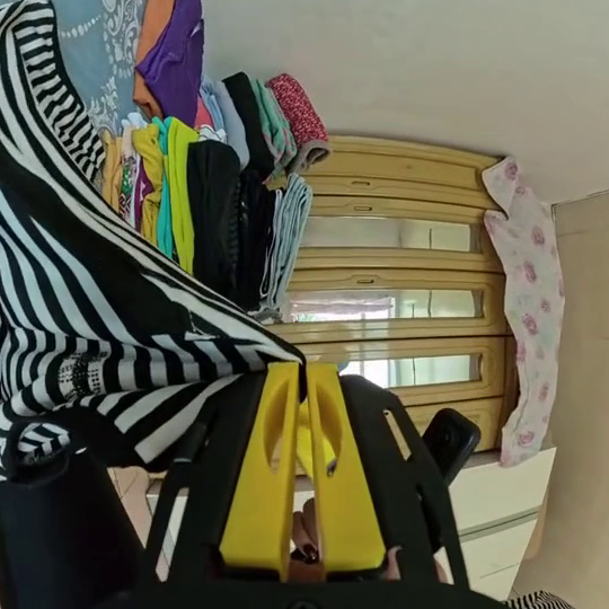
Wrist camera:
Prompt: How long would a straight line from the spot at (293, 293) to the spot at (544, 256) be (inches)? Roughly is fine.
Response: It comes to 90 inches.

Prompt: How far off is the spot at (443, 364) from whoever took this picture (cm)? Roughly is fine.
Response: Its depth is about 244 centimetres.

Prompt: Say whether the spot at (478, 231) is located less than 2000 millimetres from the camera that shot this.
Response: no

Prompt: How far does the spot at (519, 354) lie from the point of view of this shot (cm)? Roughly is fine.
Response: The camera is 221 centimetres from the spot at (519, 354).

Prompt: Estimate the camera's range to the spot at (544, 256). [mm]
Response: The depth is 2448 millimetres.

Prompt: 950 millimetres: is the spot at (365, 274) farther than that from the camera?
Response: yes

